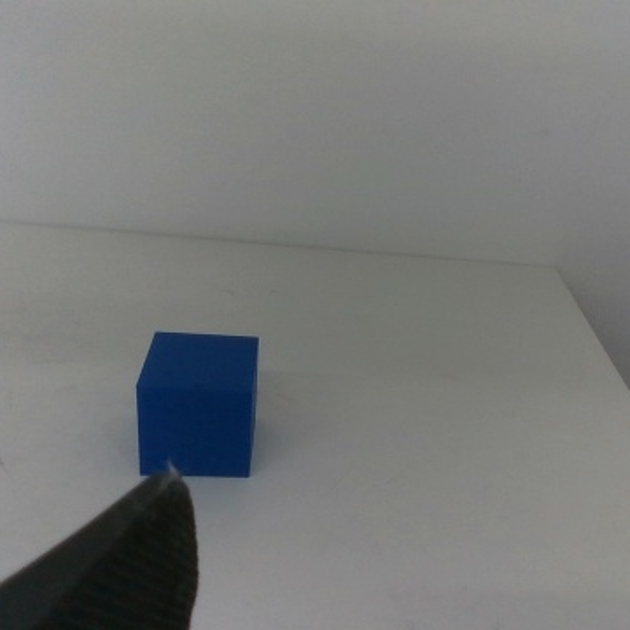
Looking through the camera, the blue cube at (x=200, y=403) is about 36.3 centimetres away.
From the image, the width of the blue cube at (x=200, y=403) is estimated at 5.3 centimetres.
